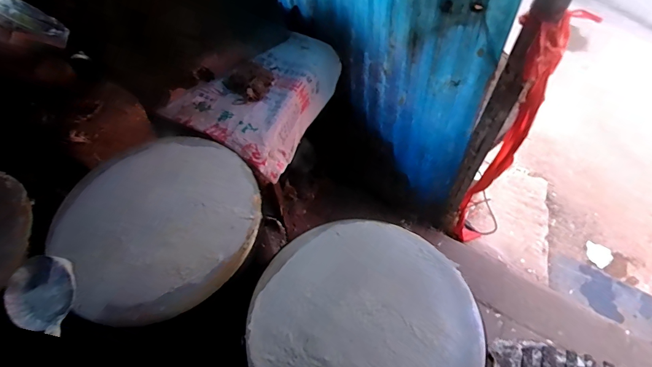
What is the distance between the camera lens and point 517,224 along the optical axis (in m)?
1.740

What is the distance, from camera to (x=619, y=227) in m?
1.926

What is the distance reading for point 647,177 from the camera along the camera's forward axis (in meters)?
2.140

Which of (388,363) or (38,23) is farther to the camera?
(38,23)

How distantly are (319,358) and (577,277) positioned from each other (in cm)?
160.7

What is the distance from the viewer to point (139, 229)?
0.661 m

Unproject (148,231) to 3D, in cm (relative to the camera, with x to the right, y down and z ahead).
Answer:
(-31.4, 8.4, 65.7)

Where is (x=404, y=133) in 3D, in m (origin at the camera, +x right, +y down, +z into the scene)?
(0.262, -0.166, 1.237)

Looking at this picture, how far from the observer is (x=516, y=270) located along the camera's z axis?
4.901 ft

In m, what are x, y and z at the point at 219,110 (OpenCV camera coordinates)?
(-0.285, -0.195, 0.997)

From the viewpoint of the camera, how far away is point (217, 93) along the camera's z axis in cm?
105.3

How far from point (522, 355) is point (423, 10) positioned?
2.507ft

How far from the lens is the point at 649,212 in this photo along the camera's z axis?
2.012m

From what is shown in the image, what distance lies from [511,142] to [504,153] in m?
0.053

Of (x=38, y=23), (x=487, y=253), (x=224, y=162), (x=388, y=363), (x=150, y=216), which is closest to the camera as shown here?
(x=388, y=363)

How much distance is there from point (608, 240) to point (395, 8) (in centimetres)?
173.7

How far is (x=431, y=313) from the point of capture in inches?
23.76

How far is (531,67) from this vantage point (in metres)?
0.814

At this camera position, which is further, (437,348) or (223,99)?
(223,99)

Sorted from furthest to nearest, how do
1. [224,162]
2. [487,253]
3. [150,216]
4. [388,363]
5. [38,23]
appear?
[487,253] > [38,23] > [224,162] > [150,216] > [388,363]

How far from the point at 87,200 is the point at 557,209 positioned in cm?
207.8

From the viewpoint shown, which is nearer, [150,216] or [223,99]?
[150,216]

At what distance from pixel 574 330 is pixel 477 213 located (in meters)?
0.571
